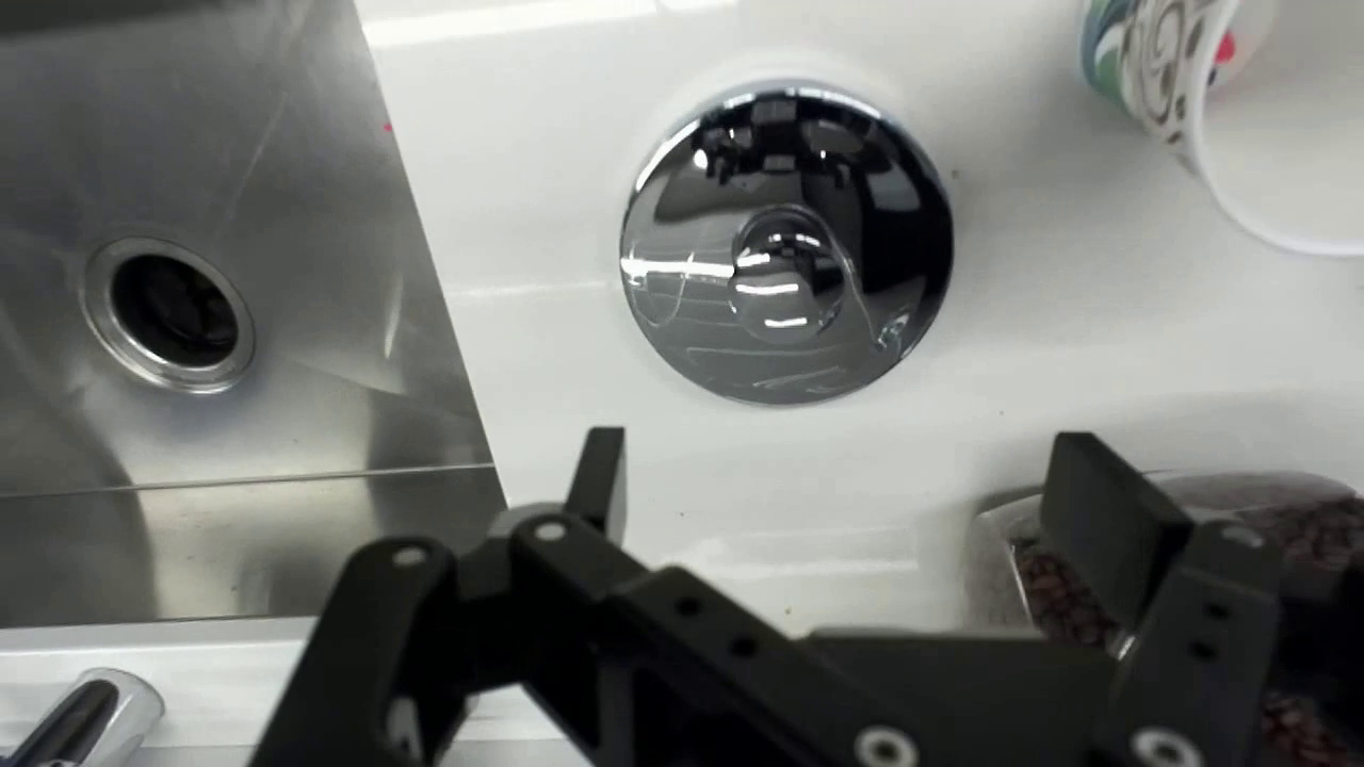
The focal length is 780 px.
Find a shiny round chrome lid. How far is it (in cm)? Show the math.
Location: (789, 362)
Edges: (620, 246), (953, 246)
Size in the image = 953 - 620 = 333 px
True size ≈ 12.2 cm
Depth = focal length · true size / size in the image = 780 · 12.2 / 333 = 28.6 cm
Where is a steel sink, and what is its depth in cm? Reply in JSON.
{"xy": [268, 447], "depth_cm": 60.5}
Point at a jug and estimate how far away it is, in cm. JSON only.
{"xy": [1306, 528], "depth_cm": 27.1}
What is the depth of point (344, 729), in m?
0.078
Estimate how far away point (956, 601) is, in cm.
40.4
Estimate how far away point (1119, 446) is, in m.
0.350
